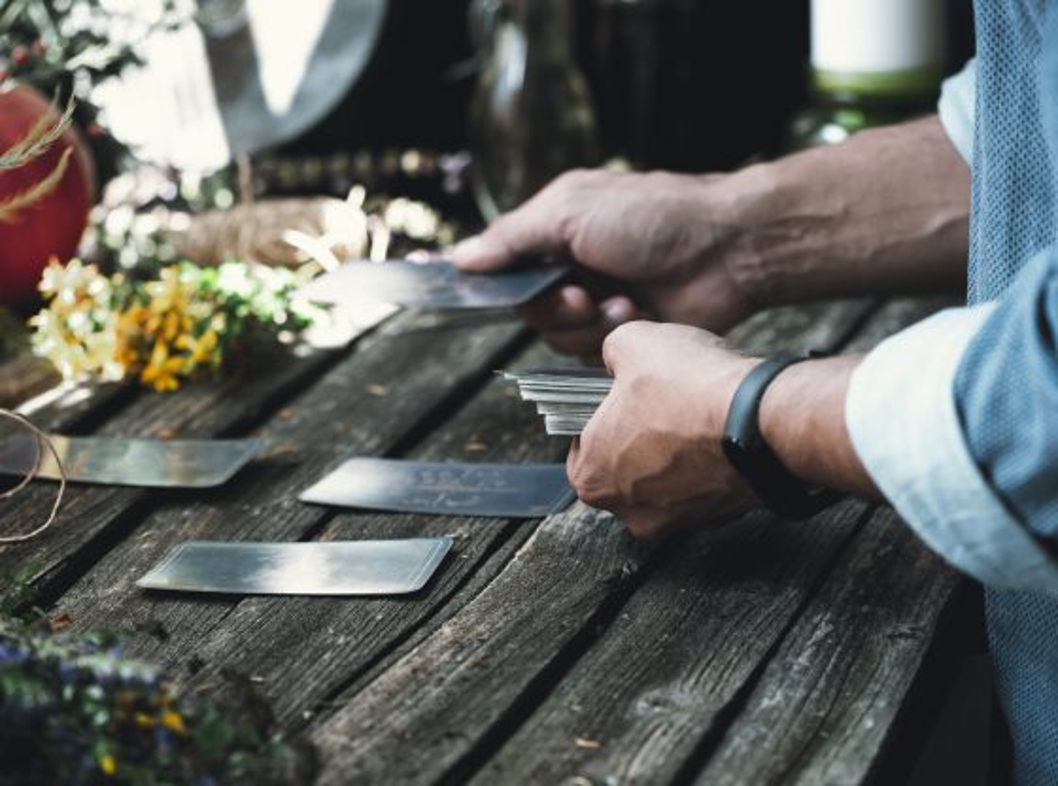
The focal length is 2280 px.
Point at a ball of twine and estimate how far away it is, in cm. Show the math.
Location: (273, 231)
Edges: (167, 239), (369, 225)
Size in the image = sqrt((369 - 167)^2 + (239 - 225)^2) = 202 px
Physical size: about 11.1 cm
Distance from the camera = focal length * physical size / size in the image = 2280 * 11.1 / 202 = 125.3 cm
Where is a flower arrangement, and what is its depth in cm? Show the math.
Location: (163, 320)
Edges: (34, 331), (314, 308)
Size in the image = sqrt((314 - 34)^2 + (331 - 308)^2) = 281 px
Physical size: about 13.4 cm
Distance from the camera = focal length * physical size / size in the image = 2280 * 13.4 / 281 = 108.7 cm
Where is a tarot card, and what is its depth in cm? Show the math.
Location: (299, 567)
Edges: (136, 582), (439, 563)
Size in the image = sqrt((439 - 136)^2 + (582 - 563)^2) = 304 px
Physical size: about 11.7 cm
Distance from the camera = focal length * physical size / size in the image = 2280 * 11.7 / 304 = 87.8 cm
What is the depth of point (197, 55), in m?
1.422
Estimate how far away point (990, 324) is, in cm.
74.9
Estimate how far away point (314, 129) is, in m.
1.450
